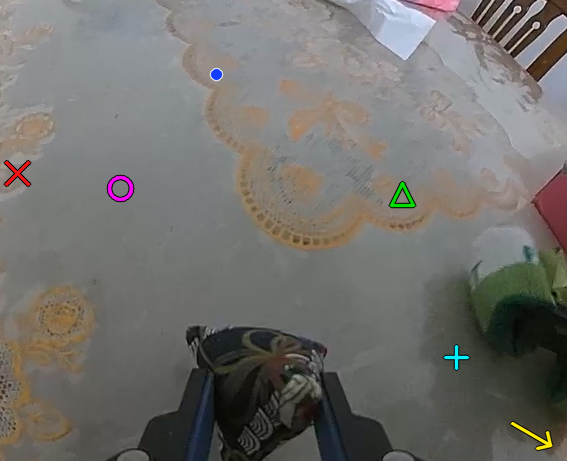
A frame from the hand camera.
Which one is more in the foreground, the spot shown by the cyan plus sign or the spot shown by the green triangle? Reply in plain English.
Going with the spot shown by the cyan plus sign.
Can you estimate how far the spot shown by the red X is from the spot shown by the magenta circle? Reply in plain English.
It's about 58 mm.
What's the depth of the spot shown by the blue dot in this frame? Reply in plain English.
268 mm.
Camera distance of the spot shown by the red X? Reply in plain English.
The camera is 179 mm from the spot shown by the red X.
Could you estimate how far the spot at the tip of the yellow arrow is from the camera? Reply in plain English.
It's roughly 181 mm from the lens.
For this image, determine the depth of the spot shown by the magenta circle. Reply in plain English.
It's 192 mm away.
